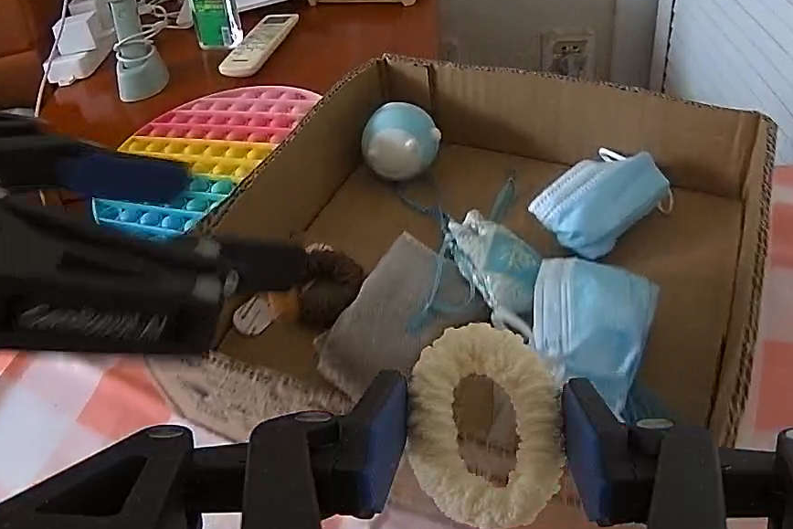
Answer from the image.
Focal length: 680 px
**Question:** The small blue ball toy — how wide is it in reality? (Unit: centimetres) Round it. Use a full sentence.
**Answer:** The real-world width of the small blue ball toy is close to 5 centimetres.

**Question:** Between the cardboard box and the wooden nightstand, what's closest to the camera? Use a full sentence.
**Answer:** Of the cardboard box and the wooden nightstand, the shallower in depth is the cardboard box.

